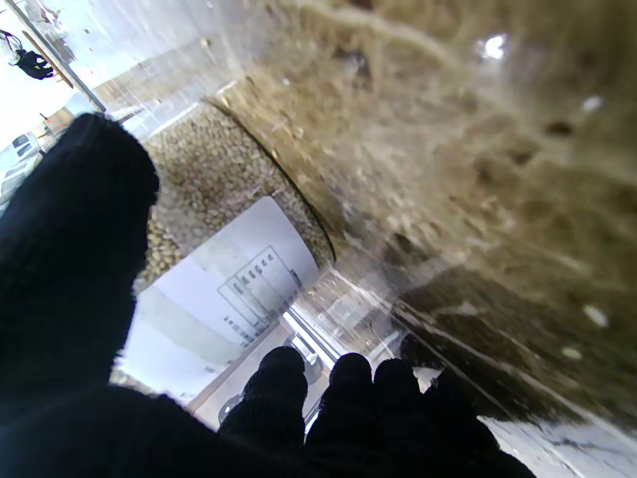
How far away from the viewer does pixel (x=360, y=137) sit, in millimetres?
I'd say 65 millimetres.
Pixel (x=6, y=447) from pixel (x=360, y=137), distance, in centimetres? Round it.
Roughly 7 centimetres in a straight line.
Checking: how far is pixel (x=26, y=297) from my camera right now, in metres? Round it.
Somewhere near 0.05 metres.
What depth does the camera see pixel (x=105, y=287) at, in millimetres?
Roughly 62 millimetres.
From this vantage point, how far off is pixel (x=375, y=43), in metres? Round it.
Around 0.05 metres.
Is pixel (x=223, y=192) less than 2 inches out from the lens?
No
